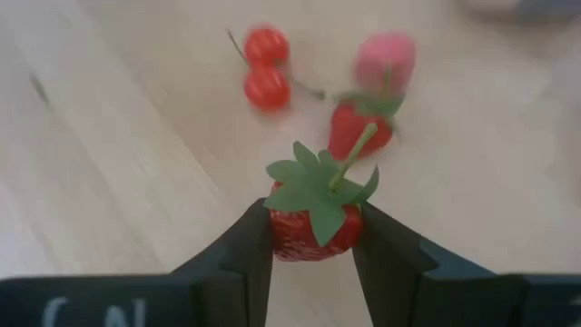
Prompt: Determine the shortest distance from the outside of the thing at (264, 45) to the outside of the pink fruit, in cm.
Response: 3.9

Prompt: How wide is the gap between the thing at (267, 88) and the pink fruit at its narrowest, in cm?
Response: 4.0

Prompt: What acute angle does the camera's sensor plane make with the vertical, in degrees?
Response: 77

